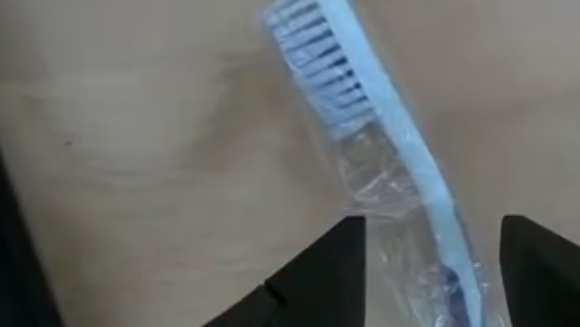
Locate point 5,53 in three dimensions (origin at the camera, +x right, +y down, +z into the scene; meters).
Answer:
(-0.063, -0.025, 0.134)

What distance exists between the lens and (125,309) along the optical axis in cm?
15.3

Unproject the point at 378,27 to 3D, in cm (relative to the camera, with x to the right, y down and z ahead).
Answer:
(1.8, -2.8, 11.1)

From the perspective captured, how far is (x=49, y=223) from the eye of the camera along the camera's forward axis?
0.486 ft

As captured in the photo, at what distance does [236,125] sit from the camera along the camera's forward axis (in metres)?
0.126

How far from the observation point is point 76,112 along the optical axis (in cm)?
13.5

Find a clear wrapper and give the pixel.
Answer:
(380, 181)

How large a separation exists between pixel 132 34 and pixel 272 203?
0.158 feet

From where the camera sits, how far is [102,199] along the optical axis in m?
0.142

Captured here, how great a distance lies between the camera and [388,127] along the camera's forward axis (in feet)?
0.372

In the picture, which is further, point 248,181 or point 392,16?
point 248,181

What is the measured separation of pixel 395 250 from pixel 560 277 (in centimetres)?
5.2

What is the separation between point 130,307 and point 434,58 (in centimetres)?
10.1

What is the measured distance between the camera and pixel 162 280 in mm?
146

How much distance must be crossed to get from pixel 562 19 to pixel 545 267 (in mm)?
53

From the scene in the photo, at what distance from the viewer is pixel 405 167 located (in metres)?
0.115
